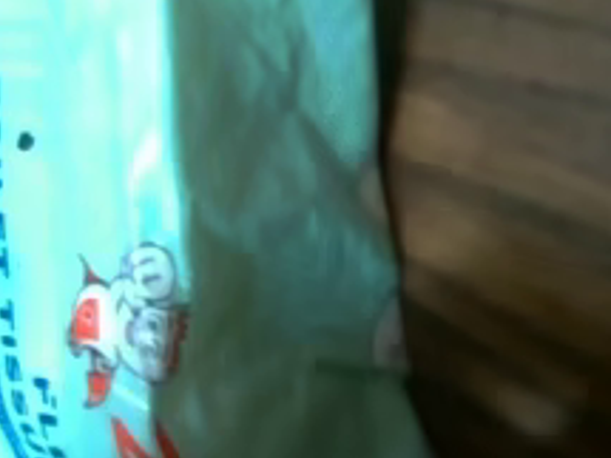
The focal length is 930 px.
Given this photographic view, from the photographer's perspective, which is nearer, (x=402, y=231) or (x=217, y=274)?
(x=217, y=274)

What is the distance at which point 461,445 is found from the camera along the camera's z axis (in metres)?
0.104

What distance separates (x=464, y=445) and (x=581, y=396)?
0.016m

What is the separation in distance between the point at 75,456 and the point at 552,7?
61 mm

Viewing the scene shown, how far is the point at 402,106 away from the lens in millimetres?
97

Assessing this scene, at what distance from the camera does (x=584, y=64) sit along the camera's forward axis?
0.274 feet

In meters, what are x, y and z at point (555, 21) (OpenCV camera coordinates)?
(0.023, -0.019, 0.084)

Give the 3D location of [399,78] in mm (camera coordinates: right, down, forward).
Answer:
(10, -16, 96)

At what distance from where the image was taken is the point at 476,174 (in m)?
0.093

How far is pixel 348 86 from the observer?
0.089 metres

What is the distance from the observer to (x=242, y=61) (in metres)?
0.081

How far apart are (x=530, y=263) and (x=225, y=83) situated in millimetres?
36

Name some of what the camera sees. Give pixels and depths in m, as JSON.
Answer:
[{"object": "packet", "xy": [149, 248], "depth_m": 0.079}]

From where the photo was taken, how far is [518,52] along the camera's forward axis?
8.7 cm

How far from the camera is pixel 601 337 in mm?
90

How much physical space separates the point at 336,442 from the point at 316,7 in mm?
42

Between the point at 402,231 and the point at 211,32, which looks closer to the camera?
the point at 211,32
